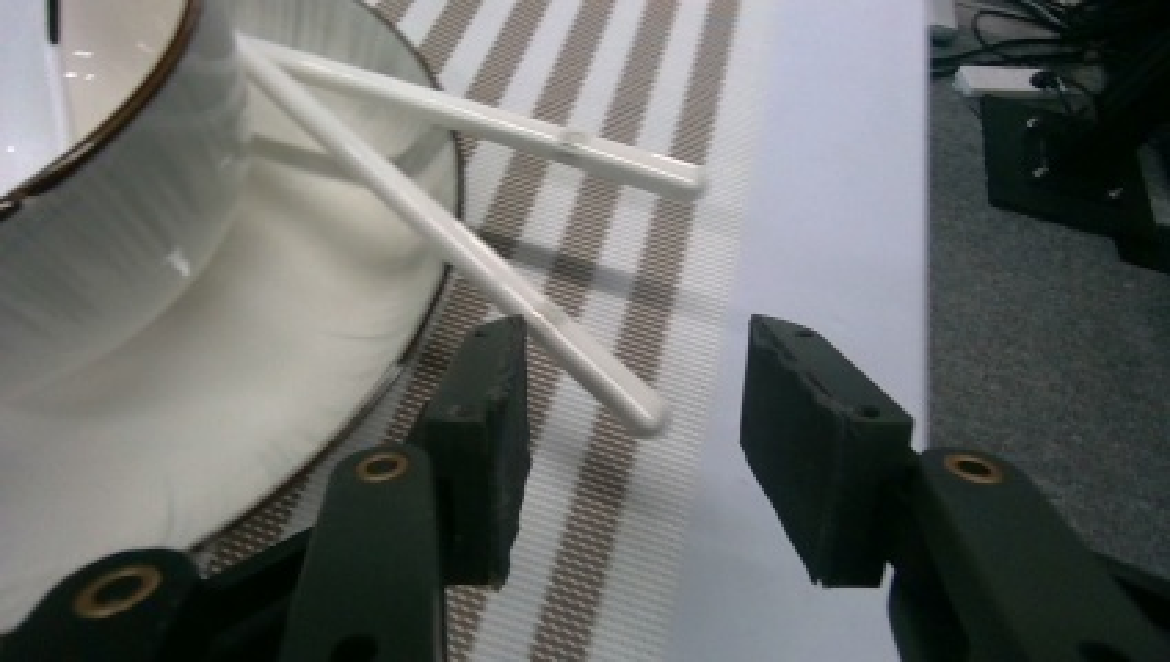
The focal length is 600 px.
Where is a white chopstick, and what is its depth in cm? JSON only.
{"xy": [638, 169], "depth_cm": 13.2}
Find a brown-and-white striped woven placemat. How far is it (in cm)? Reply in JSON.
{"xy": [630, 70], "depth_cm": 20.5}
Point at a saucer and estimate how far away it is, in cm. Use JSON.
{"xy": [161, 439], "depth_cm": 12.5}
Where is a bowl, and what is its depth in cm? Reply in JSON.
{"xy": [122, 119], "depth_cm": 8.0}
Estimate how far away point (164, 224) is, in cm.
9.4
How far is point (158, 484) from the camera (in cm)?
11.9
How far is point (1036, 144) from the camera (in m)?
1.138
